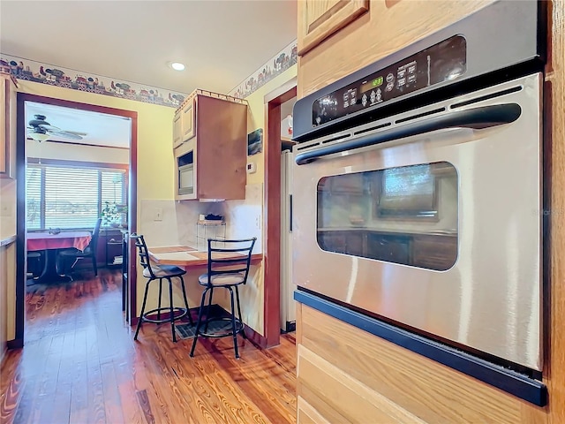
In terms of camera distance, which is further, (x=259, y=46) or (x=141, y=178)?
(x=141, y=178)

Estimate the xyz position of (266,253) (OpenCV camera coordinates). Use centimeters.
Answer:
(-14, 35, 267)

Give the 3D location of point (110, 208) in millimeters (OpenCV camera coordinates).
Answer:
(-3247, -75, 6074)

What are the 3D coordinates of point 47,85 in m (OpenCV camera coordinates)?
(-1.96, -1.06, 2.68)

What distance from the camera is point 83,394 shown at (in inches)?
76.7

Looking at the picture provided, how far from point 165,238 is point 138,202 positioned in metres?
0.45

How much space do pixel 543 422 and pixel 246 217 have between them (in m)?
2.52

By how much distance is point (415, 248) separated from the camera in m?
0.70

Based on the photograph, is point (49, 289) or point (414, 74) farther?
point (49, 289)

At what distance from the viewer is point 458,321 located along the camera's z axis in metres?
0.58

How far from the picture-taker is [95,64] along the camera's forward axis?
262cm

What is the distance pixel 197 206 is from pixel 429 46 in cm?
309

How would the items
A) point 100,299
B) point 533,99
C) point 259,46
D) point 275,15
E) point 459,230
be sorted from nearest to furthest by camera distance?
point 533,99
point 459,230
point 275,15
point 259,46
point 100,299

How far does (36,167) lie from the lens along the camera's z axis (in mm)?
5527

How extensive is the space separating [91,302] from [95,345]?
58.2 inches

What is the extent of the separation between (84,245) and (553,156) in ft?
18.7

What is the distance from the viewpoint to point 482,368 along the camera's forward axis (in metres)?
0.56

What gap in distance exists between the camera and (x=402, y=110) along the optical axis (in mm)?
686

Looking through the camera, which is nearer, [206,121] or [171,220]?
[206,121]

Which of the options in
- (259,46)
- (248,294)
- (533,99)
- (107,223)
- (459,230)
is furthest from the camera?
(107,223)

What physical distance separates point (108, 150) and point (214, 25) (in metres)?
4.94

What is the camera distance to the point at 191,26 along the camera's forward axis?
2.05 metres

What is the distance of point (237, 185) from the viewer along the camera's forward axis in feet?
9.46
